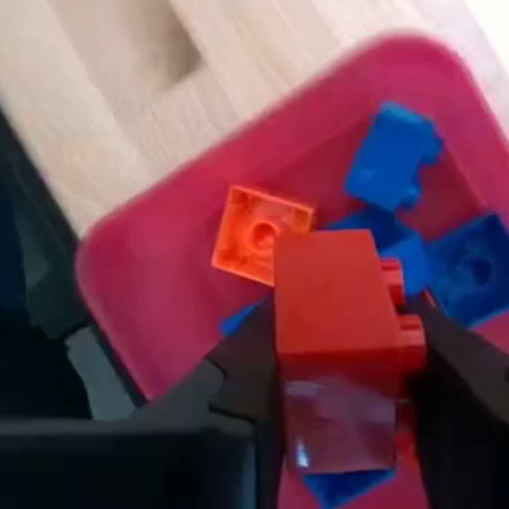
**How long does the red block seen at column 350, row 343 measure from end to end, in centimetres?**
4.2 cm

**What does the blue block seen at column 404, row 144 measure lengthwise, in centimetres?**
3.1 cm

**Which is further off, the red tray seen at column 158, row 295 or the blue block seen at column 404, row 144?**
the red tray

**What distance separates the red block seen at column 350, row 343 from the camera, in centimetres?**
7.9 cm

